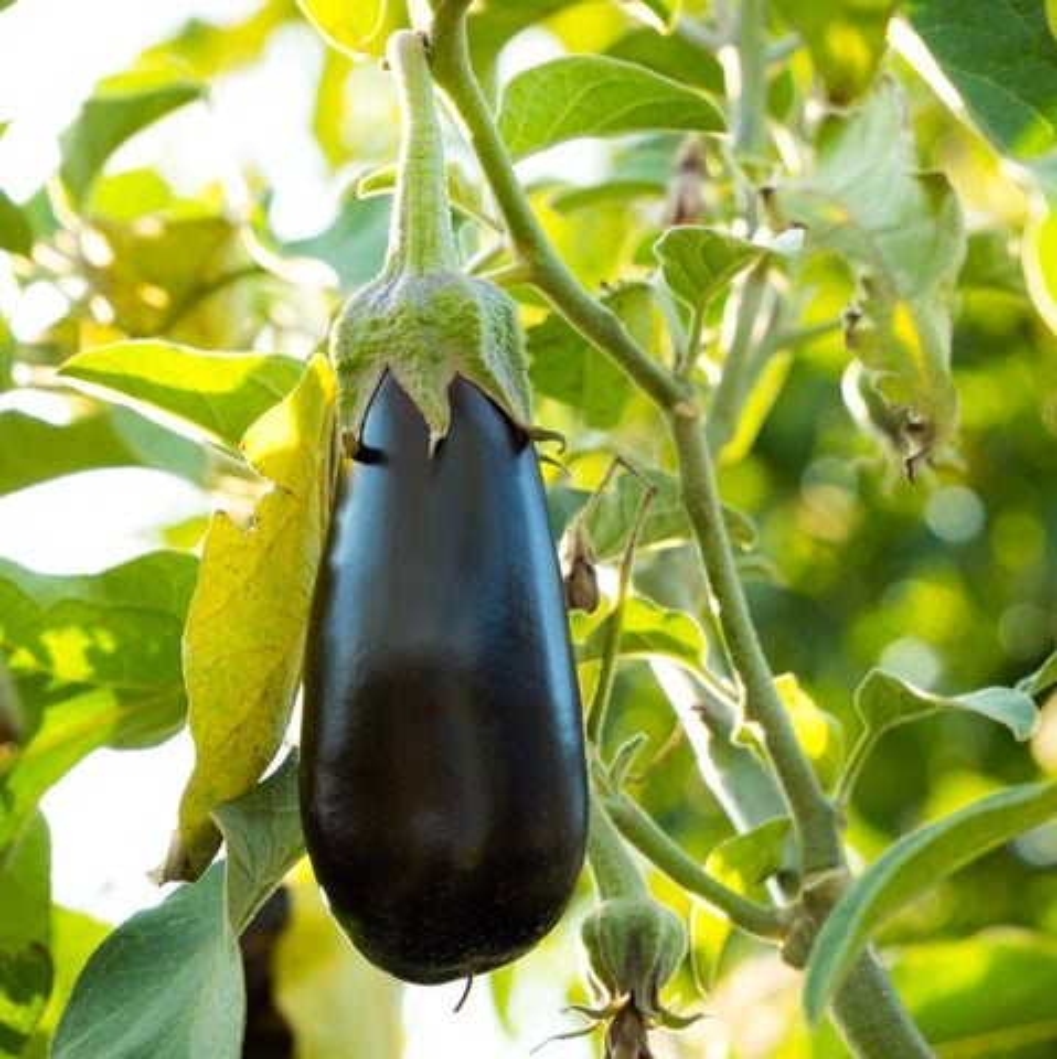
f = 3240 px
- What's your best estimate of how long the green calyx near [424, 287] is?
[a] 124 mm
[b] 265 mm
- [a] 124 mm
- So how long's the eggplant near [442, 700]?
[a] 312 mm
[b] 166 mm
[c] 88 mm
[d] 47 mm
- [b] 166 mm
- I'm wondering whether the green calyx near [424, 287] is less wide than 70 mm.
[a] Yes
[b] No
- [a] Yes
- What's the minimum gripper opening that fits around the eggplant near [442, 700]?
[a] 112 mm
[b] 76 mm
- [b] 76 mm
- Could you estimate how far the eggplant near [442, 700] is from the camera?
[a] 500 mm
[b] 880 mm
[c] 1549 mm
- [b] 880 mm
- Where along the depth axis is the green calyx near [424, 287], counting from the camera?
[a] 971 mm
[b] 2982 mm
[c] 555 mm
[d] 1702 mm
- [a] 971 mm
